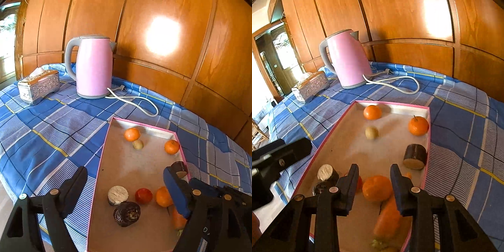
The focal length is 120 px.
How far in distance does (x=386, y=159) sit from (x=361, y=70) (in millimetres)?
358

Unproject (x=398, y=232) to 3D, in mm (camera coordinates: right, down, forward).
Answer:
(29, 140, 109)

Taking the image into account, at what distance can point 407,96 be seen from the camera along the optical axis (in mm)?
339

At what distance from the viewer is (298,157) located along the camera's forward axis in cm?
8.6

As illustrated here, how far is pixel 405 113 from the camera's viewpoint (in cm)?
27.3

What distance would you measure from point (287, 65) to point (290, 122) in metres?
3.96

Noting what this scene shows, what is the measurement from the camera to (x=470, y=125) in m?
0.23

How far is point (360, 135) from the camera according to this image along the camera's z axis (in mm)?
254

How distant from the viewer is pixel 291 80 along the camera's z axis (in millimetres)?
3046

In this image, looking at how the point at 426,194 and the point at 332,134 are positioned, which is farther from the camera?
the point at 332,134

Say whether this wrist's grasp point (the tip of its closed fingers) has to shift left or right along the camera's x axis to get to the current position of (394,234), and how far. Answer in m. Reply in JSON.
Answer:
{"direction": "right", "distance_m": 0.024}

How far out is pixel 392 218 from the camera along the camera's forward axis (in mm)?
111

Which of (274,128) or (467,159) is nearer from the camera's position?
(467,159)

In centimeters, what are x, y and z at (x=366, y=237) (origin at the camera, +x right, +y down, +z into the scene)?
(-1.4, 15.3, 10.9)

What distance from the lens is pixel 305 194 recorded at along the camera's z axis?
0.16 metres

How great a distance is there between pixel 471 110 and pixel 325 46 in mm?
567

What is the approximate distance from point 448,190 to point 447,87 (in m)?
0.33

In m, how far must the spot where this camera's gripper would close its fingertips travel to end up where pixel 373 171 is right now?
0.07

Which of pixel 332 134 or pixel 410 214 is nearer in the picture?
pixel 410 214

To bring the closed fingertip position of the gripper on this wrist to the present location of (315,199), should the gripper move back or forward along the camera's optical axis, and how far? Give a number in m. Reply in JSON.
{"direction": "back", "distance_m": 0.062}

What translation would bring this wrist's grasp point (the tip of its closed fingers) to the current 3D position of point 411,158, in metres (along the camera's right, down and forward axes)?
(0.050, -0.001, 0.035)

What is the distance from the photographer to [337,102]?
1.263 feet

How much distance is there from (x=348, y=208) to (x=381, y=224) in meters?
0.08

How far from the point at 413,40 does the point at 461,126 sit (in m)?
0.37

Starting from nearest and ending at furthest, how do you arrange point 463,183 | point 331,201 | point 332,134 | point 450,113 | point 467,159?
point 331,201 → point 463,183 → point 467,159 → point 332,134 → point 450,113

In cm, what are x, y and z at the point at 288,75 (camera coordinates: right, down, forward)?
(-294.8, -177.5, 286.2)

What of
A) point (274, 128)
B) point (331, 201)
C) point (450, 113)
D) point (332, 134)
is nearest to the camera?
point (331, 201)
